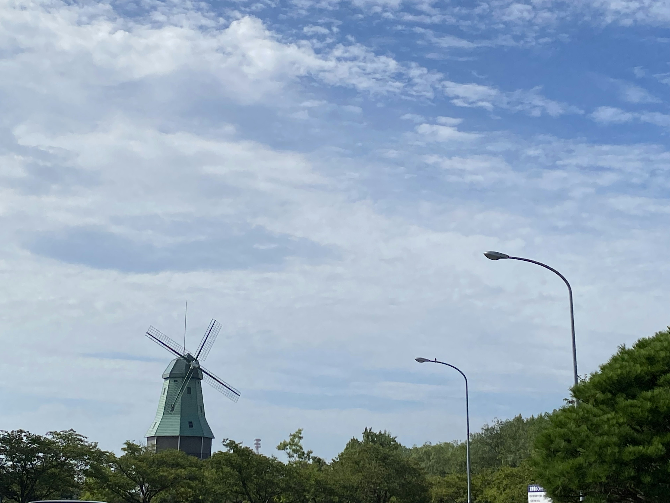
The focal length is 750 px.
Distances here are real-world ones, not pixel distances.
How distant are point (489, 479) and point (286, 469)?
1754 cm

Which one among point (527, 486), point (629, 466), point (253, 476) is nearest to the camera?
point (629, 466)

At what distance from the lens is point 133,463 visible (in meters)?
61.8

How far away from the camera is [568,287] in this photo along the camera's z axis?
23844 mm

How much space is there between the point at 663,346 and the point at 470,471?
57806 mm

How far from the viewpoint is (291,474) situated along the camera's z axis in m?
60.6

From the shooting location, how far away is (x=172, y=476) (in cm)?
6234

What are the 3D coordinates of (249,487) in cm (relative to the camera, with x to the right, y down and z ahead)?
(-668, 1851, 5853)

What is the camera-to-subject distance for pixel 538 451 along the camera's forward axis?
1877 cm

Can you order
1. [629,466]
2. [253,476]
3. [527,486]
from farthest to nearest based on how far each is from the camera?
[253,476]
[527,486]
[629,466]

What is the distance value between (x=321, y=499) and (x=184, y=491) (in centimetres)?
1163

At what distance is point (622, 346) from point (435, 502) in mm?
53815

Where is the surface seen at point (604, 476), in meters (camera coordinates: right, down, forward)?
(5.88, 4.90, 16.28)

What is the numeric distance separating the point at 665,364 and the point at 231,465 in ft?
150

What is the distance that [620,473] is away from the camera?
16312mm

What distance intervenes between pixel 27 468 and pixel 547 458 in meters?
44.8

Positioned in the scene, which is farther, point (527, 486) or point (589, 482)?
point (527, 486)

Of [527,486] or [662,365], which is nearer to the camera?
[662,365]

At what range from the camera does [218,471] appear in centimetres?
5875

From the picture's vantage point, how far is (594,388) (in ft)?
60.2

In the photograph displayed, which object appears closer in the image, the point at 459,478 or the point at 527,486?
the point at 527,486

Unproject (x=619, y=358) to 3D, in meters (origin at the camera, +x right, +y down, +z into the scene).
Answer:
(7.19, 2.71, 18.88)

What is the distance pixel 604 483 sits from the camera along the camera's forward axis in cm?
1684
